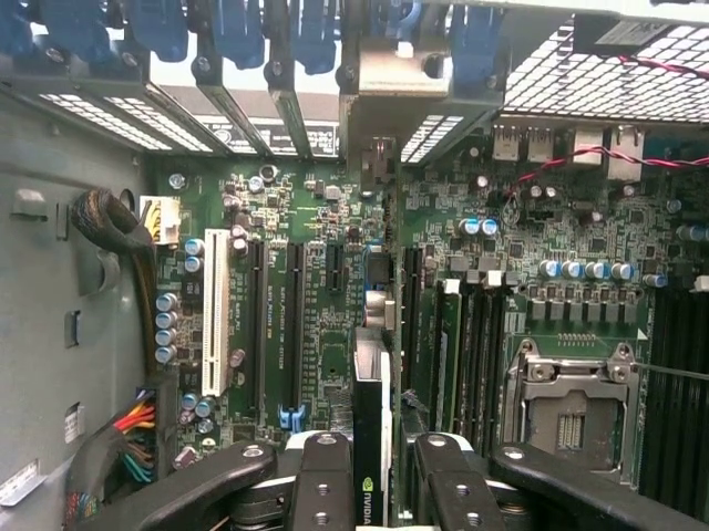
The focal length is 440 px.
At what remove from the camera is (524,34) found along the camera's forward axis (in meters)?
0.118

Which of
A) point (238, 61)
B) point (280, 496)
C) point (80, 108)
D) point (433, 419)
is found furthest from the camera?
point (433, 419)

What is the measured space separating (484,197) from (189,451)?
0.211 metres

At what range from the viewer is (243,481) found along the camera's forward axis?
0.289ft

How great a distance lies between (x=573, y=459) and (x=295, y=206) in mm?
210

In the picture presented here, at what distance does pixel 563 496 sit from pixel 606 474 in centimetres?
20.0

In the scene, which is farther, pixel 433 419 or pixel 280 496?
pixel 433 419

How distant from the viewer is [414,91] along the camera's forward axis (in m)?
0.122

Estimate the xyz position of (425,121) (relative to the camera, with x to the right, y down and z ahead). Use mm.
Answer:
(24, -50, 145)

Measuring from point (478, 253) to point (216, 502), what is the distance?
0.614 ft

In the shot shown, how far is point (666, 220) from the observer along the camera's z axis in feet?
0.788

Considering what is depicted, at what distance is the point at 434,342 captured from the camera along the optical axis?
0.778 feet

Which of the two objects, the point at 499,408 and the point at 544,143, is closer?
the point at 544,143

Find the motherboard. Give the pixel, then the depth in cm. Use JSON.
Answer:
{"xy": [316, 321], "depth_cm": 23.7}

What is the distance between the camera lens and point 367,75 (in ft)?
0.397

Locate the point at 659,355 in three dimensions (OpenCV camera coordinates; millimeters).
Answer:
(173, 48, 244)

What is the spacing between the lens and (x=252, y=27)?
10.9 centimetres

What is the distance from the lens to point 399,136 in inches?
6.45

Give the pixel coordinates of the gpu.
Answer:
[371, 388]
